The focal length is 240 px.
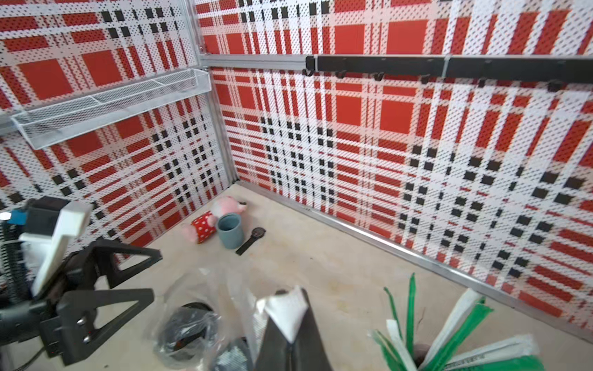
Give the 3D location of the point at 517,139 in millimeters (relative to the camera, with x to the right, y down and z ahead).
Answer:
(396, -78, 432)

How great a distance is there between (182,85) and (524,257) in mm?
970

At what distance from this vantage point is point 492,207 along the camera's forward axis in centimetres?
51.8

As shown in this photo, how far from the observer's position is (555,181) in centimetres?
43.2

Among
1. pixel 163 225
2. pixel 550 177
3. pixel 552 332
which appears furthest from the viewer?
pixel 163 225

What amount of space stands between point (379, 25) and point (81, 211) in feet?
1.797

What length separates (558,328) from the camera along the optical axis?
1.632 ft

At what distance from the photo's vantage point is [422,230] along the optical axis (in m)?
0.657

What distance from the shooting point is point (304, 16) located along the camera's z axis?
0.523m

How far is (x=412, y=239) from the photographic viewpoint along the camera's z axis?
0.691 m

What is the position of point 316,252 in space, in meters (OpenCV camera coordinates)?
(0.056, 0.177, 0.683)

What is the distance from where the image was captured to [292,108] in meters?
0.690

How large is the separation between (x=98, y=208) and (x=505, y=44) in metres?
0.990

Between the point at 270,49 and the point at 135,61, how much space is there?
384mm

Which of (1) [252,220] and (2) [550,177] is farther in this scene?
(1) [252,220]

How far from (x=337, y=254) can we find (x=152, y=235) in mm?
648

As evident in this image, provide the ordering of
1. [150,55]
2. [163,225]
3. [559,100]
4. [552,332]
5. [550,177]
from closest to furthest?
[559,100] → [550,177] → [552,332] → [150,55] → [163,225]

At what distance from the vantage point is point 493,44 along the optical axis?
0.381 metres

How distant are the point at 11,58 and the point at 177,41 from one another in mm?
376

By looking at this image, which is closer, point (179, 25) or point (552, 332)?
point (552, 332)

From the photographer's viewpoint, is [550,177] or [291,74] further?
[291,74]

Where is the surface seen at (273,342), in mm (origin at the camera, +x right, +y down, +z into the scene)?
(-7, 45, 74)

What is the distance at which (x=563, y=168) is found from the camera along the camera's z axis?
41.6cm
